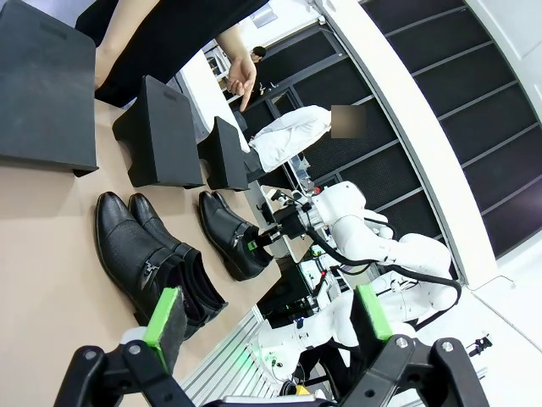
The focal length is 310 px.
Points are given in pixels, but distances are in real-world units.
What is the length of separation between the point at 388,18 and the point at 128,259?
476.3 cm

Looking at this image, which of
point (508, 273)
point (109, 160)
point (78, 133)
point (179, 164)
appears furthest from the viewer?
point (508, 273)

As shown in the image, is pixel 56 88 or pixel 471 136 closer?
pixel 56 88

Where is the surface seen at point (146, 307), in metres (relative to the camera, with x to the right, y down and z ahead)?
(-0.187, 0.150, 0.423)

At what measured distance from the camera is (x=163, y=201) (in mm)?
683

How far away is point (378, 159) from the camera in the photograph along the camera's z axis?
4031 millimetres

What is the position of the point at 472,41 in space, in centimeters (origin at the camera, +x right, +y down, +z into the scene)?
(296.5, -244.2, 334.8)

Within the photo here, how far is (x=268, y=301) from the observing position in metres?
2.16

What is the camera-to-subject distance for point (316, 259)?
2257 millimetres

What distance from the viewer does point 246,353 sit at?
0.96 metres

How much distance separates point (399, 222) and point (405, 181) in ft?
1.86

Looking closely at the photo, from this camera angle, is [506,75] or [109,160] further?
[506,75]

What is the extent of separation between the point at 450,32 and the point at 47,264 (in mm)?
5043

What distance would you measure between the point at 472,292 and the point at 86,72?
424.7 cm

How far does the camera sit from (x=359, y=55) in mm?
3802

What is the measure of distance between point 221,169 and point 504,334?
315.7 cm

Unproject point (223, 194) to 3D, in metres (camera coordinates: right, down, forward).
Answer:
(-0.164, -0.047, 1.068)

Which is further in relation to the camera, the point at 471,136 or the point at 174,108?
the point at 471,136

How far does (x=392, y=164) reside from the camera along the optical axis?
3972mm

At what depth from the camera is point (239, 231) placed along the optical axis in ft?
2.71

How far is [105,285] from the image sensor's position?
413 mm

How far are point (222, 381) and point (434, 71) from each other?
14.489 feet

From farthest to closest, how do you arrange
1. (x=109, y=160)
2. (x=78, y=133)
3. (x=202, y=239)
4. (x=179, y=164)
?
(x=202, y=239) > (x=179, y=164) > (x=109, y=160) > (x=78, y=133)
